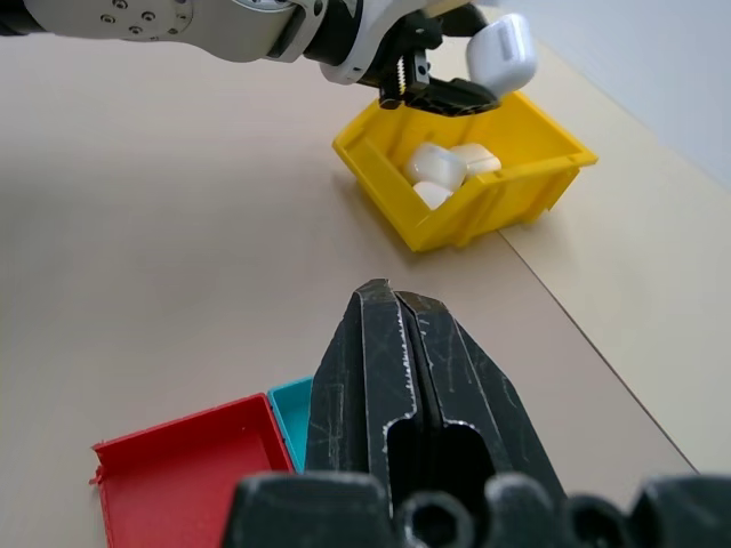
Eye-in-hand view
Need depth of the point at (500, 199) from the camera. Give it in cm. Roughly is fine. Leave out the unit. 34
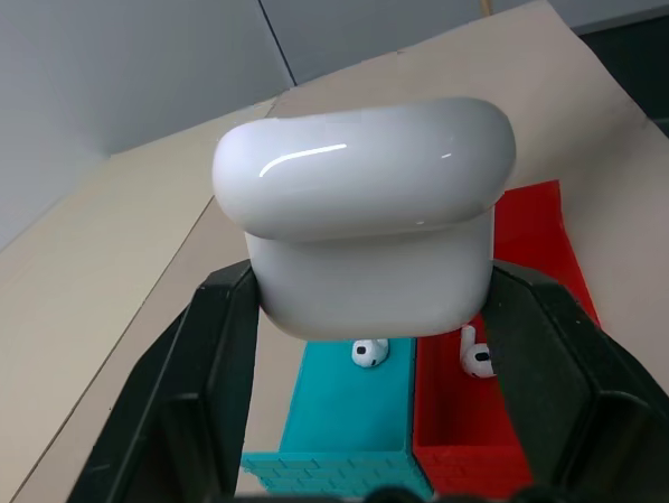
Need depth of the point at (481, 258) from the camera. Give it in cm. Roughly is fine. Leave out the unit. 9
